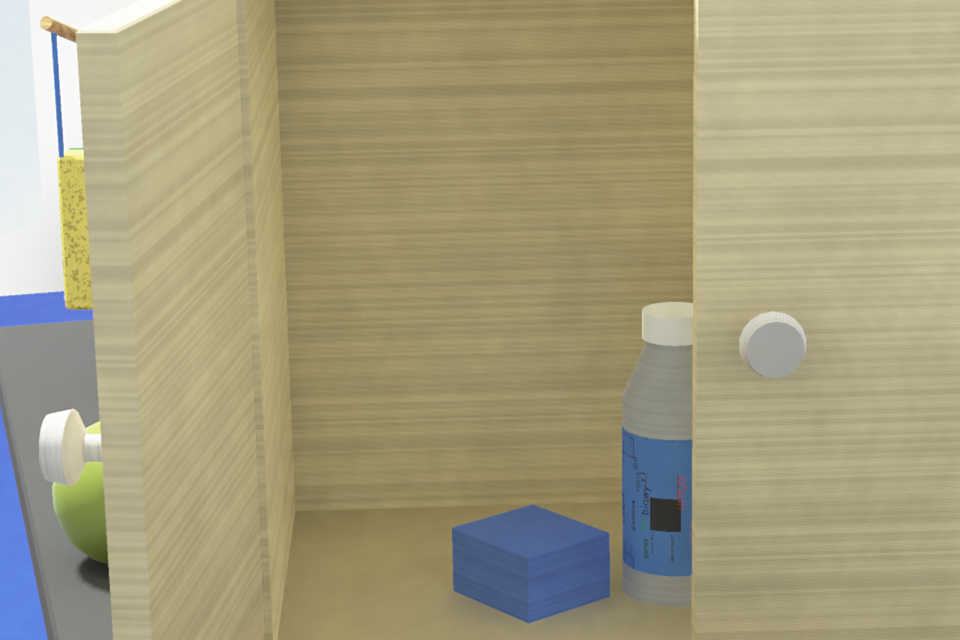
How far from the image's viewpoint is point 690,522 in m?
1.072

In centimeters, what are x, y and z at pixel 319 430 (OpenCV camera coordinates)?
(-8.3, 5.7, 121.2)

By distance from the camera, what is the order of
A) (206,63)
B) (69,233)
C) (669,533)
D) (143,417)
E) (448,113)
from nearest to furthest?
(143,417), (206,63), (669,533), (448,113), (69,233)

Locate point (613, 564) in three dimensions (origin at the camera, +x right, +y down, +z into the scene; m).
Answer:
(0.065, 0.119, 1.137)

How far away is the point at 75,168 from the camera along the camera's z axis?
4.687 ft

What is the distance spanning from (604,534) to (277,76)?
28.4 cm

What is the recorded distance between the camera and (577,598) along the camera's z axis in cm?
108.2

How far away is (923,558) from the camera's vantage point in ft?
3.308

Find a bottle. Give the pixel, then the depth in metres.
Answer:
(659,460), 1.065 metres

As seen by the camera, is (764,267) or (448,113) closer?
(764,267)

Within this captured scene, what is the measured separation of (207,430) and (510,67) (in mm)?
332

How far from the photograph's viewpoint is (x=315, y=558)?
1153 mm

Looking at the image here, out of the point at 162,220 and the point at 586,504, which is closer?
the point at 162,220

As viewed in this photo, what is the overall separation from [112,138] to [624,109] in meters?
0.441

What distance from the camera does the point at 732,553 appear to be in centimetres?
100.5

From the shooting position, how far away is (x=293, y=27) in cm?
116.0

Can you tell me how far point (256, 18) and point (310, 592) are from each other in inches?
10.85

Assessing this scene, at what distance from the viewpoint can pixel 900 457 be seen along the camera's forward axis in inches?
39.23
